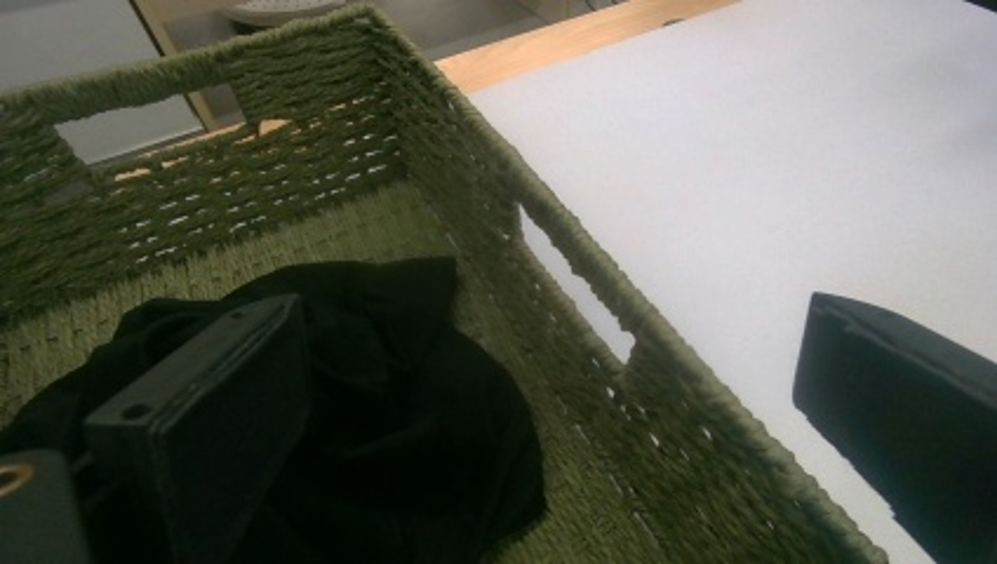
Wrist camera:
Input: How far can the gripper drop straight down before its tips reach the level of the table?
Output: The drop is 15.0 cm.
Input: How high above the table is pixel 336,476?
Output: Its height is 4.6 cm.
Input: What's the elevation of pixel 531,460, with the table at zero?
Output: It's 2.1 cm up.
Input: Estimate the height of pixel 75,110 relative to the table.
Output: Its height is 11.0 cm.
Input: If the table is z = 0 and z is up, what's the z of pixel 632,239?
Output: It's 0.0 cm up.
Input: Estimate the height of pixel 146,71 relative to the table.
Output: Its height is 11.9 cm.
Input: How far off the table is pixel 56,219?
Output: It's 6.0 cm up.
